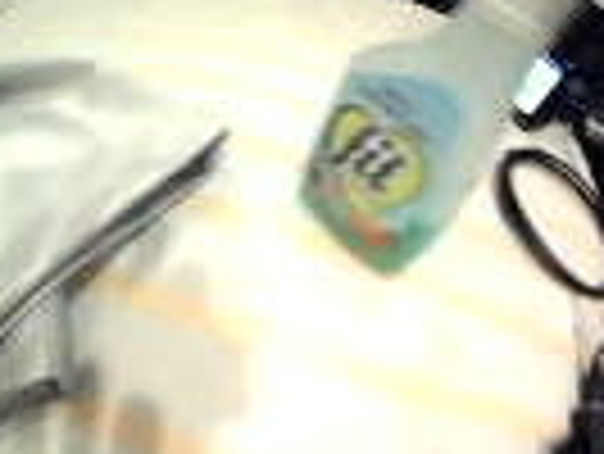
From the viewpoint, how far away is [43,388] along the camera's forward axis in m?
0.132

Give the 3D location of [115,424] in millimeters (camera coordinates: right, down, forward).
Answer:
(-86, 83, 137)

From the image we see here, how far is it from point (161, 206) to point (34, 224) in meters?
0.074

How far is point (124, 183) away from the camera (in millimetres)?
190

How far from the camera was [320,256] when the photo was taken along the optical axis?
211 mm

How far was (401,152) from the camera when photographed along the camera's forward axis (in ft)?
0.530

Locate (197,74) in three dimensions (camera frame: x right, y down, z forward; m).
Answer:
(-0.084, -0.127, 0.286)

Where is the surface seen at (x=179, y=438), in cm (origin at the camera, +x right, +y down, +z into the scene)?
(-5.6, 8.9, 14.0)

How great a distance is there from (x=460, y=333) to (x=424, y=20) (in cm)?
47.6

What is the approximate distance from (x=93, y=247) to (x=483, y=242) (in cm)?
25.2

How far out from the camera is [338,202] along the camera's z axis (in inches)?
8.01

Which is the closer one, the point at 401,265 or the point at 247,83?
the point at 401,265

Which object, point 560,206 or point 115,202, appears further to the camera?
point 560,206

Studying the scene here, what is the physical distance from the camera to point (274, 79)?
302 millimetres

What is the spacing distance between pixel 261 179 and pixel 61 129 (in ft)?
0.471

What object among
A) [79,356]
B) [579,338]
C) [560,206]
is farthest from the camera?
[560,206]

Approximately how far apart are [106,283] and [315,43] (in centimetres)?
30.1

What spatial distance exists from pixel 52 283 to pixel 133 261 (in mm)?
46

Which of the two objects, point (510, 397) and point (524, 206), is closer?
point (510, 397)

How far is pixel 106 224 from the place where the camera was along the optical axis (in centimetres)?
17.5

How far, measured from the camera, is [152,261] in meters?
0.190

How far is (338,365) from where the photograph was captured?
0.575 ft

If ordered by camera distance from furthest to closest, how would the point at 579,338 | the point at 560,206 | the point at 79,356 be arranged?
the point at 560,206 → the point at 579,338 → the point at 79,356
